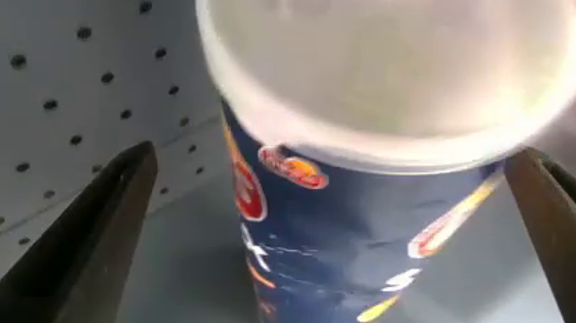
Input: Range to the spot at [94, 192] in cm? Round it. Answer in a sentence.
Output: The distance between the camera and the spot at [94, 192] comes out to 10 centimetres.
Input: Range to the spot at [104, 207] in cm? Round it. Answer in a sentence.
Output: The distance between the camera and the spot at [104, 207] comes out to 10 centimetres.
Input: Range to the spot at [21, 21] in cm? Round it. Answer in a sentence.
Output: The distance between the camera and the spot at [21, 21] comes out to 15 centimetres.
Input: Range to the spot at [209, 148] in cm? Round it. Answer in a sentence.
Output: The distance between the camera and the spot at [209, 148] comes out to 27 centimetres.
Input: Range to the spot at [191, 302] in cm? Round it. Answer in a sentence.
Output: The distance between the camera and the spot at [191, 302] comes out to 25 centimetres.
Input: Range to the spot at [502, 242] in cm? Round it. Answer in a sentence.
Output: The distance between the camera and the spot at [502, 242] comes out to 28 centimetres.
